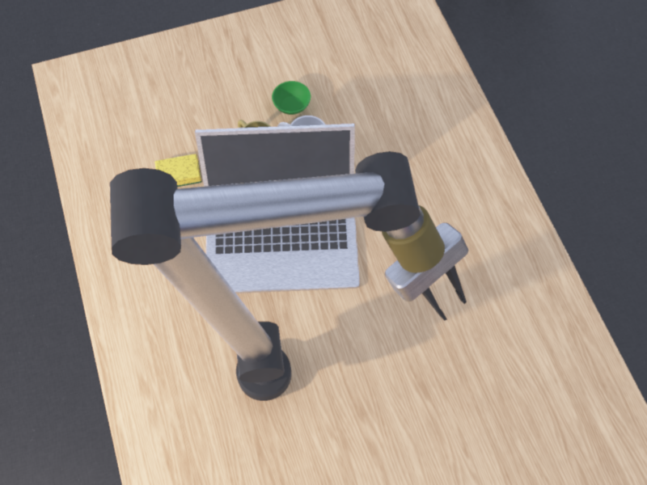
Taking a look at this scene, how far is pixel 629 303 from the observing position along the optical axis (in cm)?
230.0

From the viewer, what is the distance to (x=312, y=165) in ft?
5.152

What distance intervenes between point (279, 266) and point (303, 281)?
2.30 inches

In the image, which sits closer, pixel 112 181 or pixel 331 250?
pixel 112 181

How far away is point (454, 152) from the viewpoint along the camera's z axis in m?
1.700

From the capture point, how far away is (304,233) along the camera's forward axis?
5.251ft

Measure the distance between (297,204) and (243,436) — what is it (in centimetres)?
61.0

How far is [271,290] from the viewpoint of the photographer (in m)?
1.549

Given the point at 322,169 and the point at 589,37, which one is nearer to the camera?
the point at 322,169

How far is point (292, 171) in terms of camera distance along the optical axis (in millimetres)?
1580

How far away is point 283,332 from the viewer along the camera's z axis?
1.520 meters

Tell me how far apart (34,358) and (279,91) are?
3.554 feet

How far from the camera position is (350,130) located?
1.512 m

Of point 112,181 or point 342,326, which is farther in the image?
point 342,326

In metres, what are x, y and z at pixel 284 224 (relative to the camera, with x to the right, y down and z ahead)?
(-0.049, -0.023, 0.991)

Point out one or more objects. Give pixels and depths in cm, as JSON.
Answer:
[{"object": "bowl", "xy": [291, 97], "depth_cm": 176.1}, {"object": "sponge", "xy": [181, 169], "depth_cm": 165.1}]

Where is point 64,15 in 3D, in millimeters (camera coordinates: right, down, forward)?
(-909, -795, 2791)

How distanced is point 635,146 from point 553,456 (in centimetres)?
144.2
